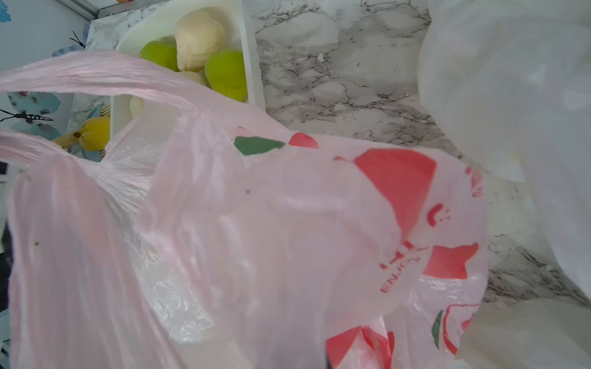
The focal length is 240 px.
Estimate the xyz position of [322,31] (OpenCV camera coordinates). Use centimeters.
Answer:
(3.7, -19.7, 32.8)

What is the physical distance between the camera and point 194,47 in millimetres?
326

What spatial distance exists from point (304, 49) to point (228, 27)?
0.132m

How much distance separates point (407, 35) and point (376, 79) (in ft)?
0.190

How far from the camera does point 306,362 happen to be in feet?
0.221

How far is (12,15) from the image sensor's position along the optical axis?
460mm

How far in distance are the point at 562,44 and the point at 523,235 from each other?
153 mm

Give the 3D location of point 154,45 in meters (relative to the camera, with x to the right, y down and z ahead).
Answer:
(-0.215, -0.197, 0.352)

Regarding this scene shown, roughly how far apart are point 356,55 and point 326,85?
0.051 m

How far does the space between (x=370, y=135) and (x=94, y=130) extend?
1.662 feet

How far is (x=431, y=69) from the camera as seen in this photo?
8.98 inches

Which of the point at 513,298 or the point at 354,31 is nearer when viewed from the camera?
the point at 513,298

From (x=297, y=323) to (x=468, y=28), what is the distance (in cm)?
24.7

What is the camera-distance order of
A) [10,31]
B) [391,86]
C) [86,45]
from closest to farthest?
1. [391,86]
2. [10,31]
3. [86,45]

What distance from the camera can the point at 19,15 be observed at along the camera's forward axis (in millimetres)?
470

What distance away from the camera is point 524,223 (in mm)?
237

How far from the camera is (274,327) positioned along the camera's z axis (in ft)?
0.253

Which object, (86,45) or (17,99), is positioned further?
(86,45)

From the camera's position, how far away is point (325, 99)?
0.317 m

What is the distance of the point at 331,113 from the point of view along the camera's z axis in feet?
1.024

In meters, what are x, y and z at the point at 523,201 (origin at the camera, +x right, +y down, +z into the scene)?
(0.213, 0.015, 0.239)

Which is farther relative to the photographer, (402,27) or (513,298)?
(402,27)

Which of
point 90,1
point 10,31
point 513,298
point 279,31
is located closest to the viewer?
point 513,298
